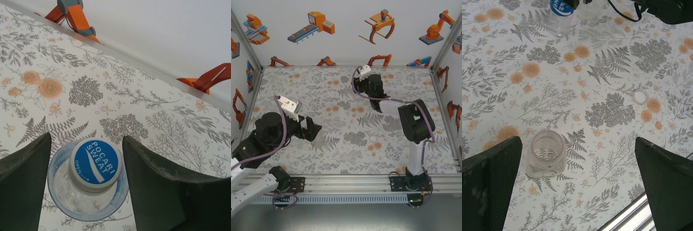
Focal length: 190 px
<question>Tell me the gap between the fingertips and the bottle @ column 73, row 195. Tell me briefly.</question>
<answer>It's 4 cm.</answer>
